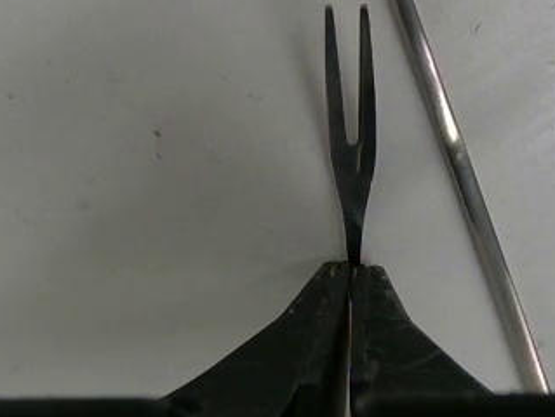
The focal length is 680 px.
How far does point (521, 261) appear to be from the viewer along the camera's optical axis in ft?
0.48

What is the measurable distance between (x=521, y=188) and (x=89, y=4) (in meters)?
0.09

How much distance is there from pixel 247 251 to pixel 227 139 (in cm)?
2.6

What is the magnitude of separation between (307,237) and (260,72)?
0.04 m

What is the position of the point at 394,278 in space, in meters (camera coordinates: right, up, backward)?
(0.026, -0.016, -0.151)

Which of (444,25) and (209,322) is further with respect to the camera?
(209,322)

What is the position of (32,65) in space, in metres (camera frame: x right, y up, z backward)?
(-0.045, 0.027, -0.133)

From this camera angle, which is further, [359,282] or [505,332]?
[505,332]

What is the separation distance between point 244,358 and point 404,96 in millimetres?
64

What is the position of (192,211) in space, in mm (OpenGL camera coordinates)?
(-17, -1, -146)

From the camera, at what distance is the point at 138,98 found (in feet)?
0.44

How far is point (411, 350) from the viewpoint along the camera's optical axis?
3.64 inches

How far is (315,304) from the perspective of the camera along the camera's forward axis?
115 millimetres

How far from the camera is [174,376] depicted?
16.7 cm

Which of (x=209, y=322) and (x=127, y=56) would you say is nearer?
(x=127, y=56)

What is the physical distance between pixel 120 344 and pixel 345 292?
0.209 feet

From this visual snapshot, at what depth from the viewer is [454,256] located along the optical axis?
148mm

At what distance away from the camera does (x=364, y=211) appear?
0.14 meters

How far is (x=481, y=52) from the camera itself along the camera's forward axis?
12.7 cm

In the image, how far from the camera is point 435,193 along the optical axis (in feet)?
0.46
